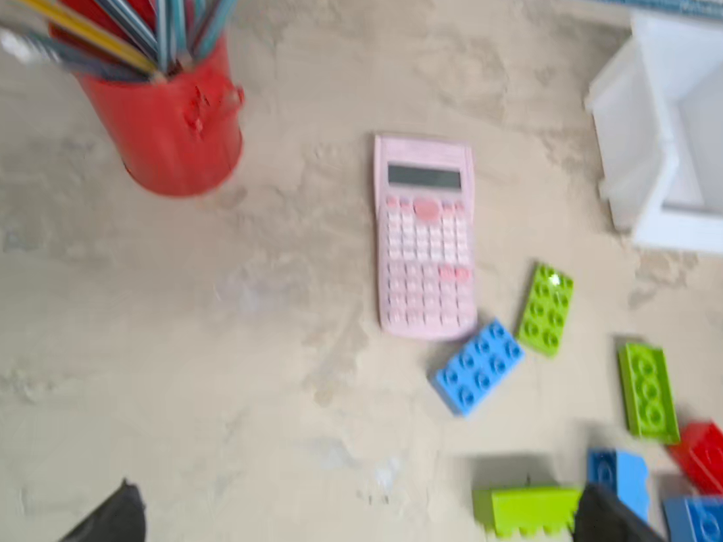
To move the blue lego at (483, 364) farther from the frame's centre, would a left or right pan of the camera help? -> left
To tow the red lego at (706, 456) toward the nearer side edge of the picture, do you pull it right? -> yes
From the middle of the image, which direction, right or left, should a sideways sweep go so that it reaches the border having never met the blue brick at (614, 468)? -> left
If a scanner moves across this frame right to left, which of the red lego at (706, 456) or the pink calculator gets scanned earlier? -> the red lego
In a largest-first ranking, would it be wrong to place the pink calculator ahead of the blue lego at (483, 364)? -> no
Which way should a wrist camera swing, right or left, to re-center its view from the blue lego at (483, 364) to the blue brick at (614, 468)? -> right
